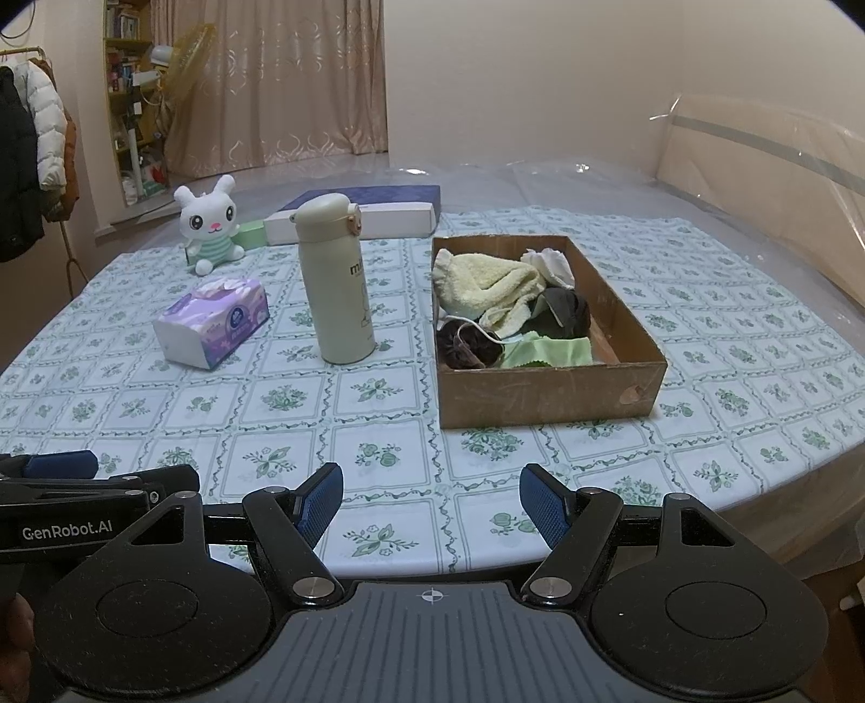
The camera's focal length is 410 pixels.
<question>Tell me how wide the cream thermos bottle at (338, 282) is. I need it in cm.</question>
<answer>6.6 cm</answer>
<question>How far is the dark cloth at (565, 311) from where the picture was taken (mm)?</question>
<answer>404 mm</answer>
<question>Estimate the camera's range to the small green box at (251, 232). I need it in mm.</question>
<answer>775 mm</answer>
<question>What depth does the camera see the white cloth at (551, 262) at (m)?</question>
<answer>0.465 m</answer>
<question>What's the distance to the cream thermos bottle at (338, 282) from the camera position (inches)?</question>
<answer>15.8 in</answer>
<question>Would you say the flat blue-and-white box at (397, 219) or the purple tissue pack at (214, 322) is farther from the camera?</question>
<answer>the flat blue-and-white box</answer>
